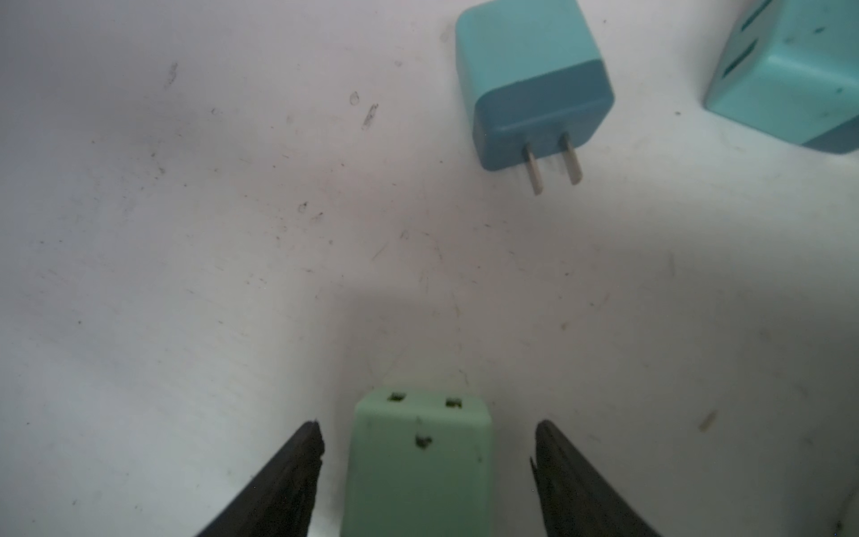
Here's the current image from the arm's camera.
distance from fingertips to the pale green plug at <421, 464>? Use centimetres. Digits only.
0.9
